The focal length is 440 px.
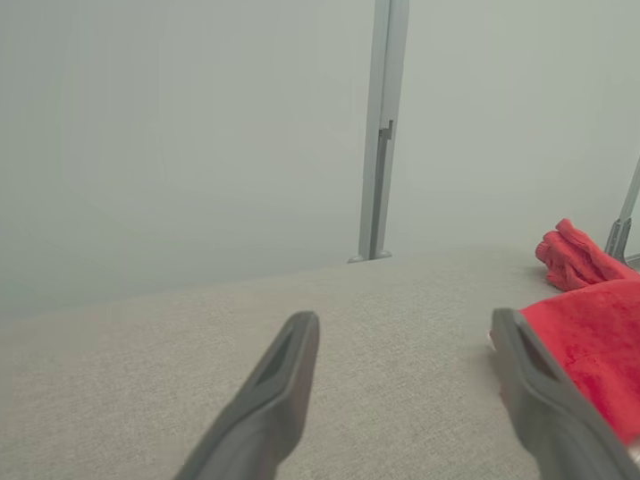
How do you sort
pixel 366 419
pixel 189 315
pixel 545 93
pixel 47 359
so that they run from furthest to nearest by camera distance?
pixel 545 93 > pixel 189 315 > pixel 47 359 > pixel 366 419

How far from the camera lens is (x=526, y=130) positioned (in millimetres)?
992

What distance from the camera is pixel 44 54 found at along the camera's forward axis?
59.9cm

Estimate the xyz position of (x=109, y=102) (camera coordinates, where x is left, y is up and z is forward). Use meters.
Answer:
(0.262, 0.173, 0.641)

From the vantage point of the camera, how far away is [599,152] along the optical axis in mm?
1144

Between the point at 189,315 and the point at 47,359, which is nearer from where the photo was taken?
the point at 47,359

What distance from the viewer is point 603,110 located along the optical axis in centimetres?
109.3

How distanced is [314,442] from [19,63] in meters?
0.574

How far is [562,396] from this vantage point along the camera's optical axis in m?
0.069

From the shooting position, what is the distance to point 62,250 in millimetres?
668

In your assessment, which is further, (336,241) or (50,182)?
(336,241)

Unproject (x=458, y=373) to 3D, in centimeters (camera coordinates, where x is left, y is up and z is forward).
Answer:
(-10.4, -10.1, 31.2)

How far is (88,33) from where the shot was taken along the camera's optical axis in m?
0.611

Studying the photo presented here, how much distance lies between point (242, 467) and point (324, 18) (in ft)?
2.496

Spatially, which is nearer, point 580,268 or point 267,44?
point 580,268

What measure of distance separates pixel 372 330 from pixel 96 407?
199mm

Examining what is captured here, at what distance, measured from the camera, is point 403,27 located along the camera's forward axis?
784 mm

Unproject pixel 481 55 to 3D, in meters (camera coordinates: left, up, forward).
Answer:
(-0.321, 0.370, 0.871)

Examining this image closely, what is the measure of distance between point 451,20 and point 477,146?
0.254m

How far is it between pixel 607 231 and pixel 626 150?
0.881 ft

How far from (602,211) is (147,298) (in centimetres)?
133.5

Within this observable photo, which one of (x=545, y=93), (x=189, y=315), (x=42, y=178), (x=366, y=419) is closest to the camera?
(x=366, y=419)

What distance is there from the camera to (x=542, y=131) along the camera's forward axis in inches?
39.88
